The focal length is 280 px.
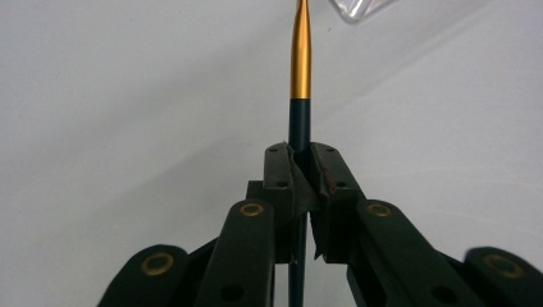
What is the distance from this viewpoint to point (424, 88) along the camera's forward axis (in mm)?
178

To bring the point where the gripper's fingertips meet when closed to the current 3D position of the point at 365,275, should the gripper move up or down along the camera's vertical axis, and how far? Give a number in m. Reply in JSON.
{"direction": "down", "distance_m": 0.024}

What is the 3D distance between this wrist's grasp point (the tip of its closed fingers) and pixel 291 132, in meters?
0.017

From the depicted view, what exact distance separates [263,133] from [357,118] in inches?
2.36

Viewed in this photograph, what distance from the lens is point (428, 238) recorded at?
0.164m

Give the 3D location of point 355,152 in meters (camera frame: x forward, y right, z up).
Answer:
(0.170, 0.051, 0.001)

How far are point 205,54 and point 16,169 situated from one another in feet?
0.413

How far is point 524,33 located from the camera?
0.188m

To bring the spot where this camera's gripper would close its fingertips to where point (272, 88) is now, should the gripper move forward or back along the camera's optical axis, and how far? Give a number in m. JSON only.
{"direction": "forward", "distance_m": 0.059}

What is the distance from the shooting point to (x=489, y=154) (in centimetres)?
17.4

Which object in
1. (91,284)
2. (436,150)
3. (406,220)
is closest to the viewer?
(406,220)

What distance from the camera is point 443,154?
173 millimetres

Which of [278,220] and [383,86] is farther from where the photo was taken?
[383,86]

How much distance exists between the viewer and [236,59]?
17.4cm

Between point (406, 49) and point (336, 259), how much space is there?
0.517 feet

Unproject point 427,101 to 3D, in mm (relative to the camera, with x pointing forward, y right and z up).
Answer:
(177, 99, 33)

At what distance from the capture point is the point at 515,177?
0.567 ft

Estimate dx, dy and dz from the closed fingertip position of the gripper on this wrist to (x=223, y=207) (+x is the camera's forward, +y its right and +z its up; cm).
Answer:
(4.6, -3.7, -2.4)

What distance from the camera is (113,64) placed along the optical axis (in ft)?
0.554

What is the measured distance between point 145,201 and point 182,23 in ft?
0.368

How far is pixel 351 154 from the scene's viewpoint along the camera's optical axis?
0.556 ft

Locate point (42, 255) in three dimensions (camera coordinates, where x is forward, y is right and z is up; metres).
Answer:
(0.149, -0.124, -0.055)

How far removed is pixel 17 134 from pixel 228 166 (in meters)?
0.122

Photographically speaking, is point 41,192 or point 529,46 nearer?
point 41,192

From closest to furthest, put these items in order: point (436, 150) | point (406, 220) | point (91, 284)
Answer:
point (406, 220), point (91, 284), point (436, 150)

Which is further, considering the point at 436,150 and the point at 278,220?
the point at 436,150
